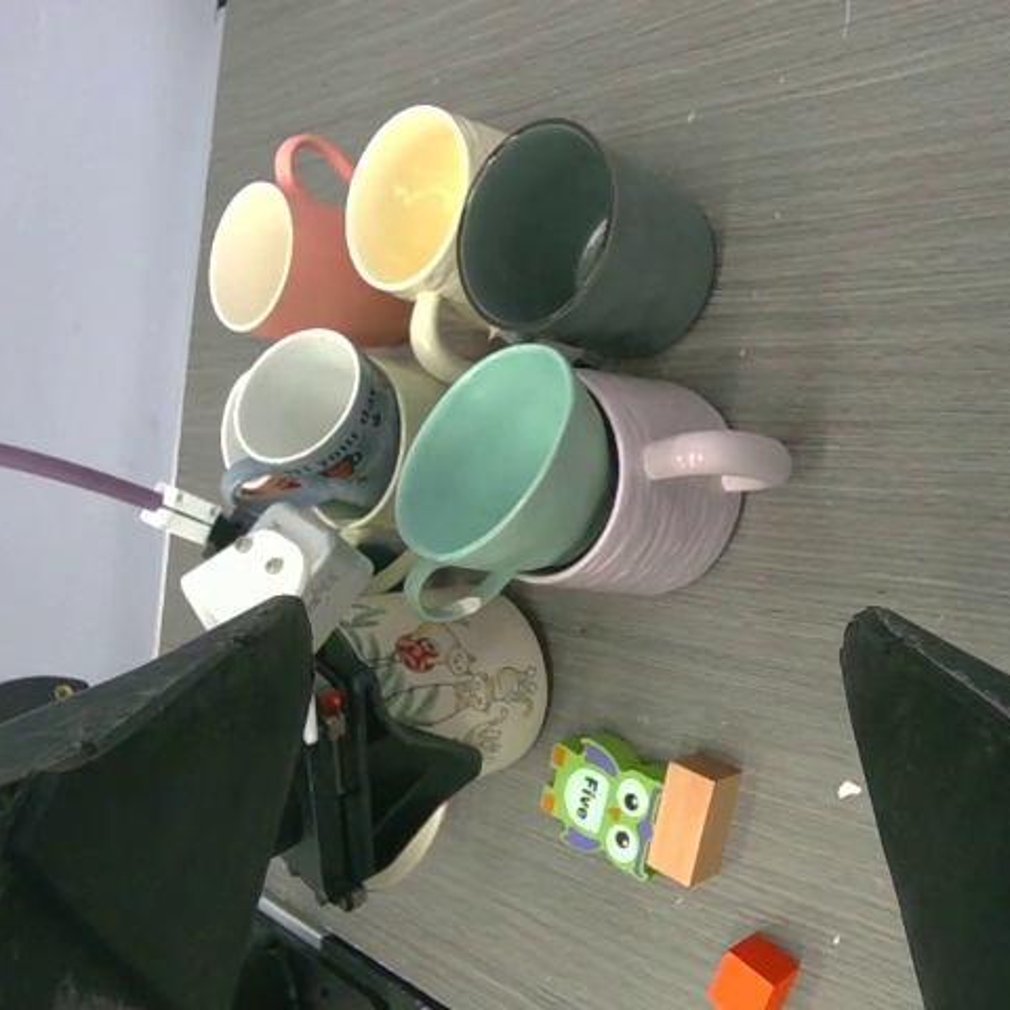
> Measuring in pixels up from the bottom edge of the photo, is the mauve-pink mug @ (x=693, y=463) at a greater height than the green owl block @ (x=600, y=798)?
yes
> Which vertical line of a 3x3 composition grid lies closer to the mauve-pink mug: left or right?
right
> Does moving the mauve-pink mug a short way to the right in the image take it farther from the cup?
yes
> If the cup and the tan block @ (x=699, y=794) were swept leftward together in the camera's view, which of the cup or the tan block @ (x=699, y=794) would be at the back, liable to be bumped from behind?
the tan block
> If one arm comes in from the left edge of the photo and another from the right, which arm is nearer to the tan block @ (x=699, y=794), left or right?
right
